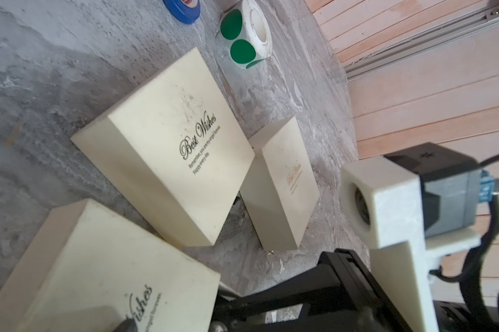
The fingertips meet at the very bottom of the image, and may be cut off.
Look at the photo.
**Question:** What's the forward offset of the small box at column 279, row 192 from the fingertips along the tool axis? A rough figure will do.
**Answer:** Approx. 12cm.

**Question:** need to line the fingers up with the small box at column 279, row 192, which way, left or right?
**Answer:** Right.

